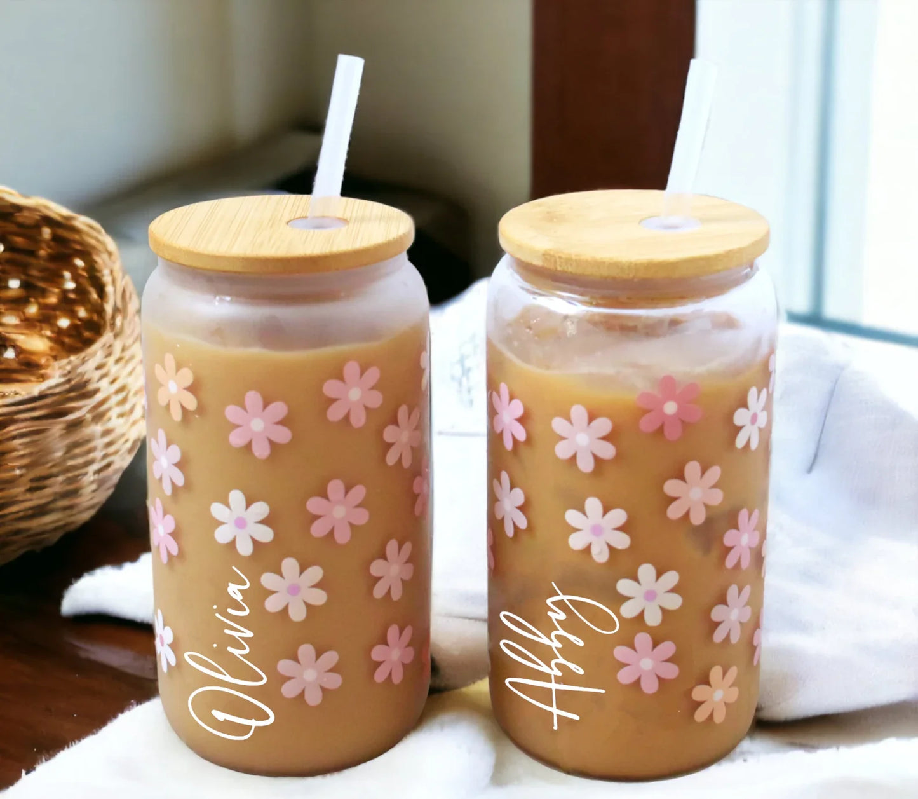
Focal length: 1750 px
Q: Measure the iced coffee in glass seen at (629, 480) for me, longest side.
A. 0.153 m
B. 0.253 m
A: A.
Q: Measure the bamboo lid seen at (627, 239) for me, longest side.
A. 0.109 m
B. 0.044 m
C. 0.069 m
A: C.
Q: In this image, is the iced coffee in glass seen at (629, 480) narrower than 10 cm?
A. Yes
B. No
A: A.
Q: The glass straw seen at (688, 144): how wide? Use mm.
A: 7 mm
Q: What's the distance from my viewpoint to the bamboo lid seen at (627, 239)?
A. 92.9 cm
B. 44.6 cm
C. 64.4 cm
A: B.
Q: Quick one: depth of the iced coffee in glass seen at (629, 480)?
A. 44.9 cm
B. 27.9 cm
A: A.
